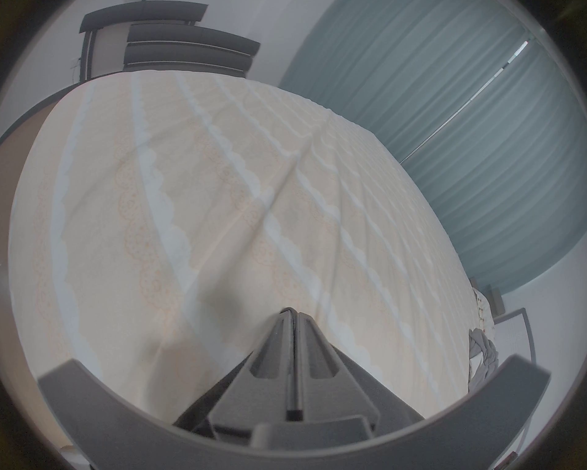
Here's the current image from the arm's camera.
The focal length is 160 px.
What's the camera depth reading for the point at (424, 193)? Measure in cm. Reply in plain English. It's about 108.0 centimetres away.
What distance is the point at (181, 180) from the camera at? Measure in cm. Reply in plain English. Its depth is about 10.2 centimetres.
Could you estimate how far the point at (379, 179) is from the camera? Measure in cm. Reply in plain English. Approximately 36.3 centimetres.
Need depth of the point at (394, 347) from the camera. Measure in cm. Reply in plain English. About 13.1 centimetres from the camera.
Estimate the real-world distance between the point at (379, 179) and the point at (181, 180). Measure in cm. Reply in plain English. I'd say 41.4 centimetres.
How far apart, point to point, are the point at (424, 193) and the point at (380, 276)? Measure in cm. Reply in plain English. Around 140.5 centimetres.
